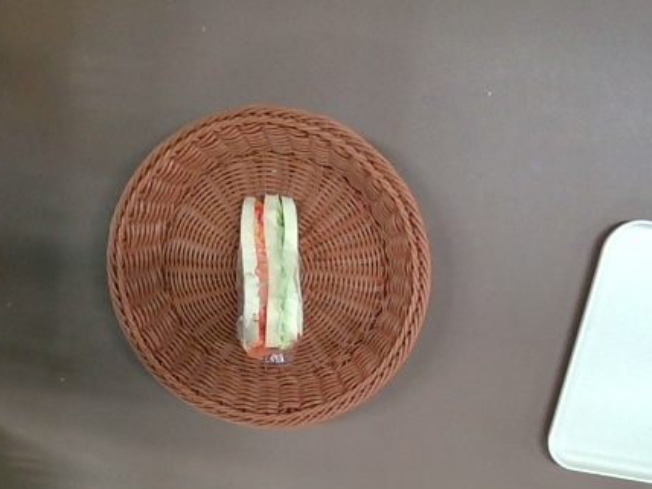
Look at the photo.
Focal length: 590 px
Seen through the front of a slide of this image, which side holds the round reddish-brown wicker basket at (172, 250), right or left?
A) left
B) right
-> A
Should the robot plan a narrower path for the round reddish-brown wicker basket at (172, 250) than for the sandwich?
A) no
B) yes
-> A
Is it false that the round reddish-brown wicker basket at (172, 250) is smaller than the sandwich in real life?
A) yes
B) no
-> A
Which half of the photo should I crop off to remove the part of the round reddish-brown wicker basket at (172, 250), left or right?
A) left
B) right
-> A
